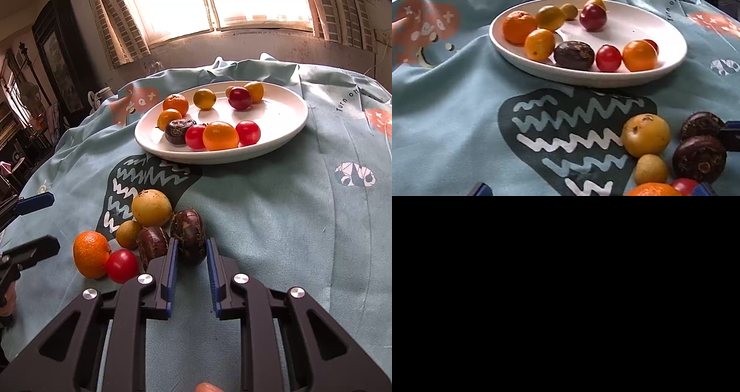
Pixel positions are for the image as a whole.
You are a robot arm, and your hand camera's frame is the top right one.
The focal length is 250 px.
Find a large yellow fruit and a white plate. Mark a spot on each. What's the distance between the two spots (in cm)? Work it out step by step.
Large yellow fruit: at (646, 134), depth ≈ 18.5 cm
White plate: at (668, 33), depth ≈ 33.8 cm
Gap in the image plane ≈ 14.8 cm
Depth gap = 33.8 - 18.5 = 15.3 cm
Straight-line distance = √(gap in the image plane² + depth gap²) = √(14.8² + 15.3²) = 21.3 cm
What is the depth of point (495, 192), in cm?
16.2
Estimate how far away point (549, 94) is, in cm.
23.5
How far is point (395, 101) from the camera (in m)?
0.192
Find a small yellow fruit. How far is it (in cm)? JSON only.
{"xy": [650, 168], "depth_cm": 17.3}
